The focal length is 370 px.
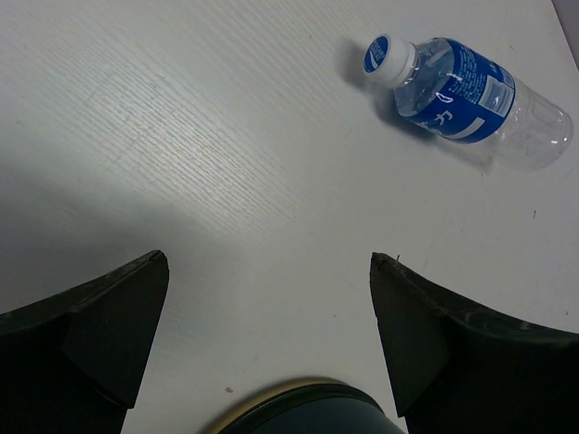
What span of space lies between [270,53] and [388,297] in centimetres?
18.5

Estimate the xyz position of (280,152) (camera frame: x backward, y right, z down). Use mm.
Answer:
(-255, -7, -45)

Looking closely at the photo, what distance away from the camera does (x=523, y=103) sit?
0.973ft

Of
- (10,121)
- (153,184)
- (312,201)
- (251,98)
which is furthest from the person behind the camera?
(312,201)

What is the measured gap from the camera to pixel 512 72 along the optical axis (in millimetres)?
379

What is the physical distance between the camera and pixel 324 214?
0.283m

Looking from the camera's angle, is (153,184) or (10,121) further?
(153,184)

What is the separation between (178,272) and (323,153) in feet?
0.439

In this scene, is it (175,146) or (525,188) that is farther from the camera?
(525,188)

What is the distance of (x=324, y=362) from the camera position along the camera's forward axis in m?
0.306

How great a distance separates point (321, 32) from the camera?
0.843ft

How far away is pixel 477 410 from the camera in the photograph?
2.75 inches

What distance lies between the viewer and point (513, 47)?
1.221ft

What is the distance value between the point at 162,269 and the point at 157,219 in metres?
0.084

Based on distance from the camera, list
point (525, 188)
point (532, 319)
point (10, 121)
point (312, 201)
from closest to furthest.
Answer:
1. point (10, 121)
2. point (312, 201)
3. point (525, 188)
4. point (532, 319)

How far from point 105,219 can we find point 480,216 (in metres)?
0.359

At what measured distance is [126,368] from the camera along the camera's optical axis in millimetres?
110

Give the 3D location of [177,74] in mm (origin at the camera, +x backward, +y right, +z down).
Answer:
(-212, -66, -84)

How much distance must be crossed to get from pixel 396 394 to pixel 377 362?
0.801ft

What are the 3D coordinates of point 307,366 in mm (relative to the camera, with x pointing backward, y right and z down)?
(-297, 14, 122)

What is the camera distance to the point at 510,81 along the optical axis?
0.906 feet

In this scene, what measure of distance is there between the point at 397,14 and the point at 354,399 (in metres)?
0.310

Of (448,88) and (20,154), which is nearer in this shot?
(20,154)
